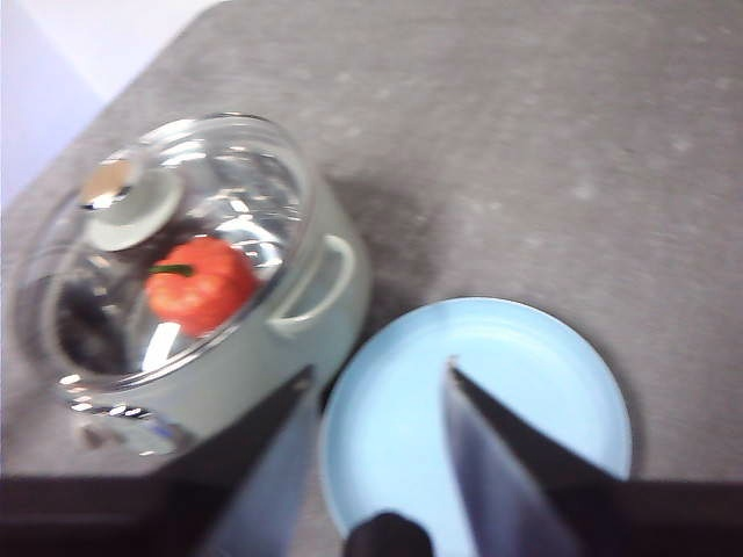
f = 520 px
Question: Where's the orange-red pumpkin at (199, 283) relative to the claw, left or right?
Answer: left

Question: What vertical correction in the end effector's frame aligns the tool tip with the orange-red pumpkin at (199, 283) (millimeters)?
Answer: Move 73 millimeters down.

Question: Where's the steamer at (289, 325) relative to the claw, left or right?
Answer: left

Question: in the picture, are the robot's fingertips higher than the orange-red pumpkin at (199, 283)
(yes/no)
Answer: No.

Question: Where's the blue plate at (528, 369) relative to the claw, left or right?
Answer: right

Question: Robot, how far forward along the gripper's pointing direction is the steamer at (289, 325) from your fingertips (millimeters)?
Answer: Approximately 171 millimeters.

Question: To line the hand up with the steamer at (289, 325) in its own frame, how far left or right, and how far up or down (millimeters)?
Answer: The sideways and vertical offset from the gripper's axis to the steamer at (289, 325) is 55 millimeters left and 71 millimeters down.

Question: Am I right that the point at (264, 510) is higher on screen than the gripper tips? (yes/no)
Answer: No.

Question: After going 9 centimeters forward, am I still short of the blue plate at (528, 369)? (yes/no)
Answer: yes

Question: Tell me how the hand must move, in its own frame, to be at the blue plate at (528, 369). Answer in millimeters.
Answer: You'd move 106 millimeters right, 124 millimeters down and 208 millimeters forward.

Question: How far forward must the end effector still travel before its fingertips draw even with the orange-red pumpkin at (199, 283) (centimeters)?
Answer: Around 24.7 centimeters to go.

